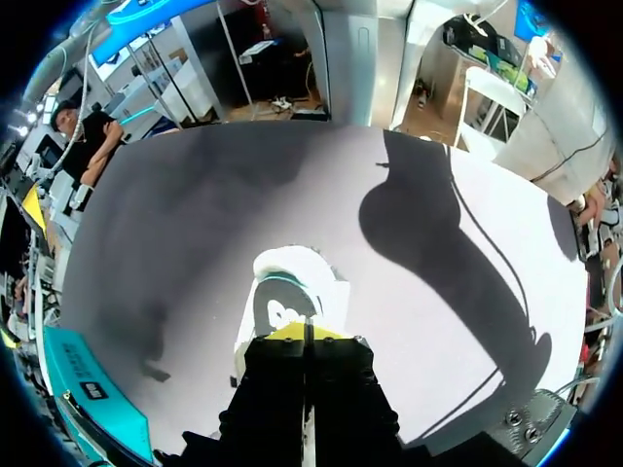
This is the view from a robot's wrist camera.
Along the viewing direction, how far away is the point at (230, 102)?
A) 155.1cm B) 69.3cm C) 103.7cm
A
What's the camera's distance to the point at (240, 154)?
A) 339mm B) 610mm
A
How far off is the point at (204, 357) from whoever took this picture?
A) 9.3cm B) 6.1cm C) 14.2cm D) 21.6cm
D
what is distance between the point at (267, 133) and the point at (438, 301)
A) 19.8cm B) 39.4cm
B
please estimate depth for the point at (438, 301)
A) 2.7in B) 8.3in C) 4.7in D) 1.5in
B
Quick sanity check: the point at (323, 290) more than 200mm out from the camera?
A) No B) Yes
A
